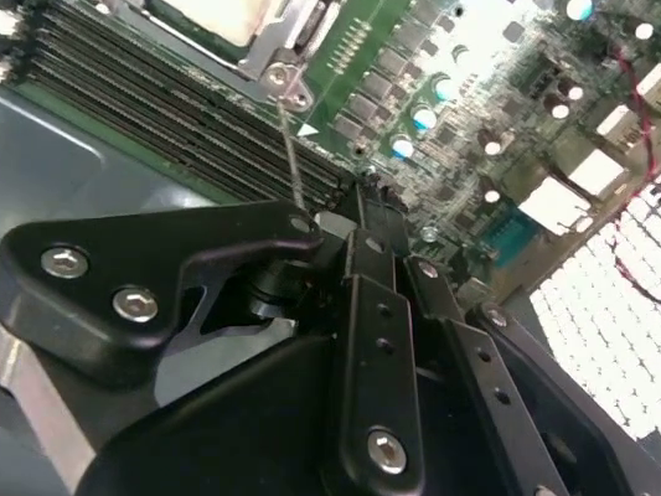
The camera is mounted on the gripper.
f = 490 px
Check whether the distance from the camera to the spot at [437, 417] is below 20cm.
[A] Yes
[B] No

[A]

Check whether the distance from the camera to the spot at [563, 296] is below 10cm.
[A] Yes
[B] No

[B]

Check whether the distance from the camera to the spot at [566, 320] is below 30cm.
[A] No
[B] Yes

[B]

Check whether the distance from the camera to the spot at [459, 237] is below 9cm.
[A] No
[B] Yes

[A]

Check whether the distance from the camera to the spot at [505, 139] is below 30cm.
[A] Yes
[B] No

[A]

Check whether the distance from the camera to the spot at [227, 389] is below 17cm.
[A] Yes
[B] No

[A]

